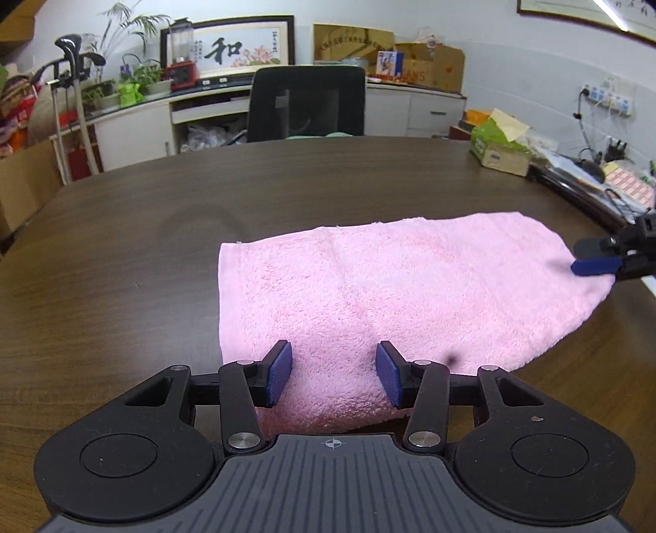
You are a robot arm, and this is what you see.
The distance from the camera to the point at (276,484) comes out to 5 cm.
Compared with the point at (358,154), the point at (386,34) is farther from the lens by 117 cm.
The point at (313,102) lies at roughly 101 cm from the camera.
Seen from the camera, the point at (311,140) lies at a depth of 53 cm.
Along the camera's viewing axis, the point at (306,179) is 37 cm out.
